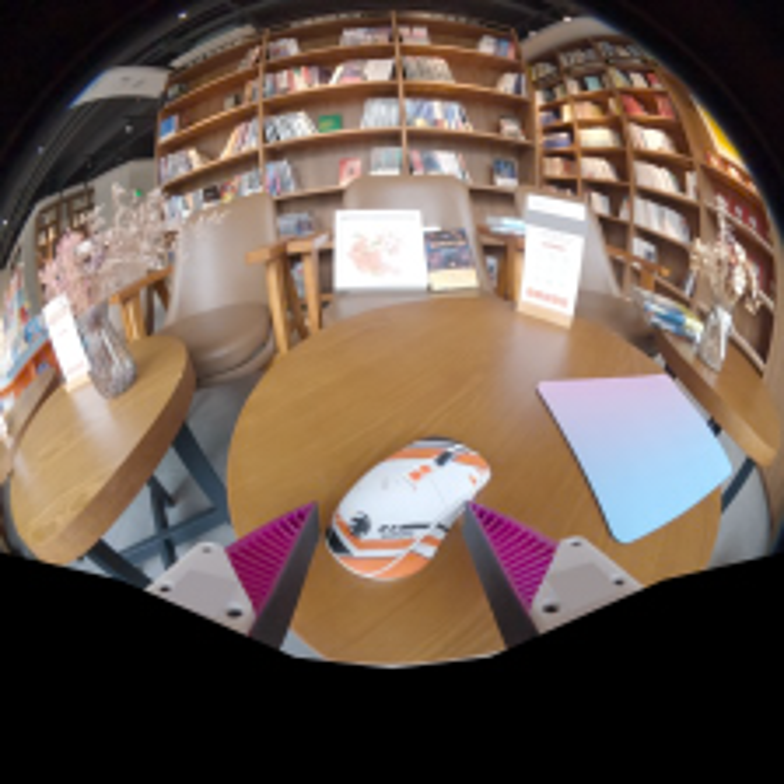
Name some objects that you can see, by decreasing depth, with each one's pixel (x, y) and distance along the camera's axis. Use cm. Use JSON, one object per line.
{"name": "dark covered book", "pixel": [505, 173], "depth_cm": 151.0}
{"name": "brown leather chair", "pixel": [218, 309], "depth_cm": 91.0}
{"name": "brown leather chair", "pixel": [442, 201], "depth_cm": 89.9}
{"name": "dark covered book", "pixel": [449, 260], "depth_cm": 89.5}
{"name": "brown leather chair", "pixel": [600, 299], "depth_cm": 89.3}
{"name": "white sign card", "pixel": [376, 250], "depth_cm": 88.8}
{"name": "white sign card", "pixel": [554, 246], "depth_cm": 40.6}
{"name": "white orange computer mouse", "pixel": [397, 516], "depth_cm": 17.0}

